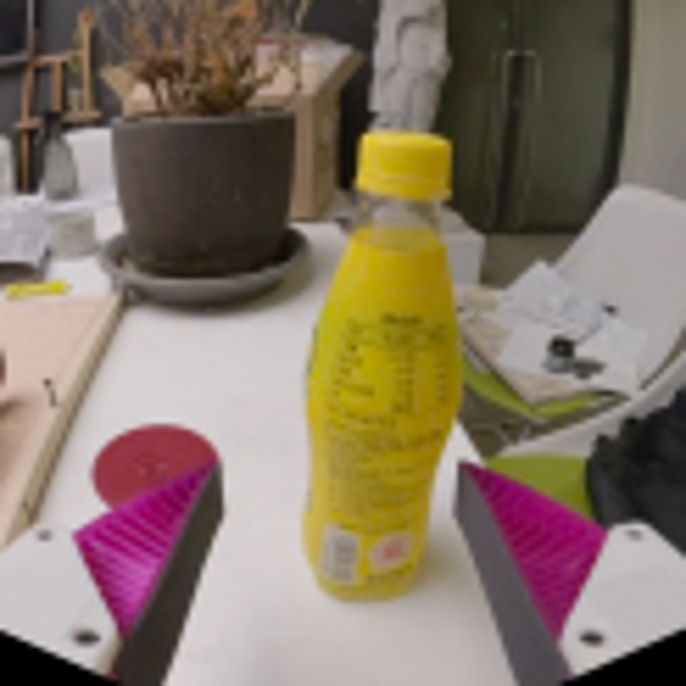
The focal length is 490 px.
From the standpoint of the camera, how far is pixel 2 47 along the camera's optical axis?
68.43 inches

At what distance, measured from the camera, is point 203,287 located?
1.611 feet

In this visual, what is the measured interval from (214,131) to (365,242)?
363 millimetres

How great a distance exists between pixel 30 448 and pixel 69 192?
0.87 meters

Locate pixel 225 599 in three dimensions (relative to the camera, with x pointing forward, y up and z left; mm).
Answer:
(232, -140, 62)

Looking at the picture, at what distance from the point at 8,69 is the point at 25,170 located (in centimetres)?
60.6

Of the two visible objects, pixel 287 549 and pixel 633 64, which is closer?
pixel 287 549

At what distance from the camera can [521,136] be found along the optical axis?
3054 millimetres

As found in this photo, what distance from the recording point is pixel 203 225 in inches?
19.58

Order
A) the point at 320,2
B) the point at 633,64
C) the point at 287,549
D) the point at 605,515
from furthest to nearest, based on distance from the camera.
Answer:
the point at 633,64 > the point at 320,2 > the point at 605,515 > the point at 287,549

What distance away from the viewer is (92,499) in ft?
0.92

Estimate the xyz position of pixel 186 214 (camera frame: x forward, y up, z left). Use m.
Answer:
(0.487, 0.133, 0.166)

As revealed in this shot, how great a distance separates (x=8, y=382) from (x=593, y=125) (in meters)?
3.95

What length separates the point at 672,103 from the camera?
2685 mm

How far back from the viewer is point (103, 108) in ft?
6.97

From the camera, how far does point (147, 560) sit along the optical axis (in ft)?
0.33

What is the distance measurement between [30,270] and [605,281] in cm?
125.3

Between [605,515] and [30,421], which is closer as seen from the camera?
[30,421]

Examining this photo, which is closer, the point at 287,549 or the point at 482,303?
the point at 287,549

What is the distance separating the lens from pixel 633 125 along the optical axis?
312.8 cm

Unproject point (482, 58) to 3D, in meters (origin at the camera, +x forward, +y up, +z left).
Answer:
(2.726, 1.848, -0.932)

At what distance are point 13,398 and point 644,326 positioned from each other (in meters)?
1.18

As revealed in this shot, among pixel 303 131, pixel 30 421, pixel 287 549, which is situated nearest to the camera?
pixel 287 549
